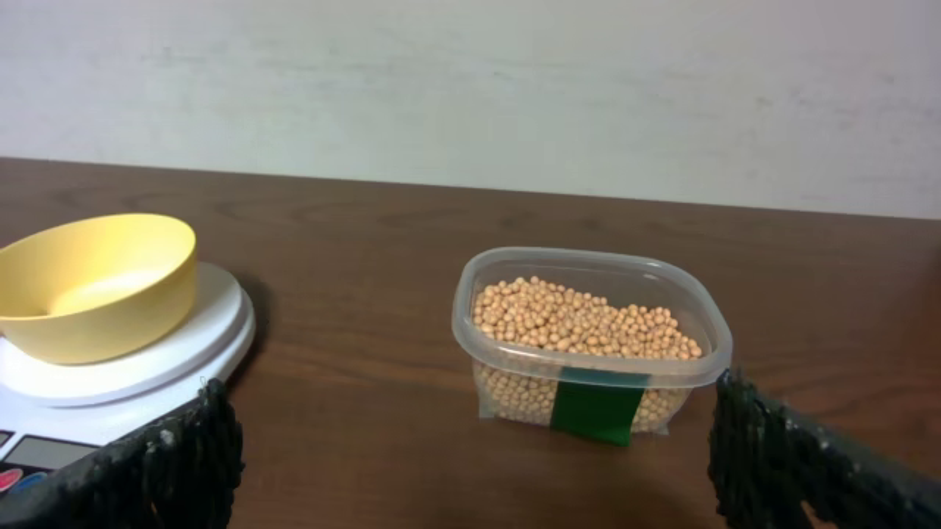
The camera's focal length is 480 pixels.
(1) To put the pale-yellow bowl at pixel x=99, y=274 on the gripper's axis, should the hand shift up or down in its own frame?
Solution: down
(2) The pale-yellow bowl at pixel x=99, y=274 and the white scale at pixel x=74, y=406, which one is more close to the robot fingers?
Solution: the white scale
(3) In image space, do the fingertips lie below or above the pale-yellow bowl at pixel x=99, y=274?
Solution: below
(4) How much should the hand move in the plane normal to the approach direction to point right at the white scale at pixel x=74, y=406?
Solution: left: 222 mm, down: 113 mm
